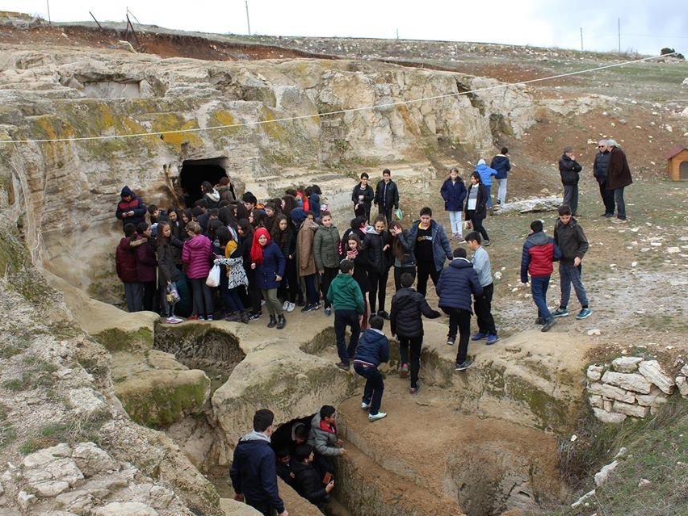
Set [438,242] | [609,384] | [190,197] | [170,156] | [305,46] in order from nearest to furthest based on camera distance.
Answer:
[609,384]
[438,242]
[170,156]
[190,197]
[305,46]

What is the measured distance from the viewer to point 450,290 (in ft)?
29.5

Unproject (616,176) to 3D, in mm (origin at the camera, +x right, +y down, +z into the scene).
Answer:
(4974, -1489, 12921)

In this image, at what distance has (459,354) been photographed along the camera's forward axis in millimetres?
9131

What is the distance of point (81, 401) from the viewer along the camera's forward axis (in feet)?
17.1

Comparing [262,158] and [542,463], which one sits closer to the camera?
[542,463]

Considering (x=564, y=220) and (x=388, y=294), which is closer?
(x=564, y=220)

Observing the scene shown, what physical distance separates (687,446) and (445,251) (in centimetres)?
434

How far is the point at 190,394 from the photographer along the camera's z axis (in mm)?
8460

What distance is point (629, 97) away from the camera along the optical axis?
76.8 feet

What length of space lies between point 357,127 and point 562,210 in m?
9.85

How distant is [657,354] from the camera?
798cm

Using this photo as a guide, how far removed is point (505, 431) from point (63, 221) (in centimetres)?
763

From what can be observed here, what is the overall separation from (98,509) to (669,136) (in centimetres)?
2054

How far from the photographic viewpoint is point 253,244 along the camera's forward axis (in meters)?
10.5

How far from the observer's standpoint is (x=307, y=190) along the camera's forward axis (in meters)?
12.7

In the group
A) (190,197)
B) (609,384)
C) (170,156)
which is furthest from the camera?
(190,197)

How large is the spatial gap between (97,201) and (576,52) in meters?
29.4

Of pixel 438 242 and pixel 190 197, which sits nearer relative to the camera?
pixel 438 242

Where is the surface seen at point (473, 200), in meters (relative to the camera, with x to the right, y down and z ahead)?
(2.41, -1.06, 13.10)

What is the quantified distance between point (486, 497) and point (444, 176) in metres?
11.1

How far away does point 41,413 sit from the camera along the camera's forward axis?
5.01m

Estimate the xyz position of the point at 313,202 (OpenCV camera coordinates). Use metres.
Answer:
(-0.54, -0.99, 12.48)
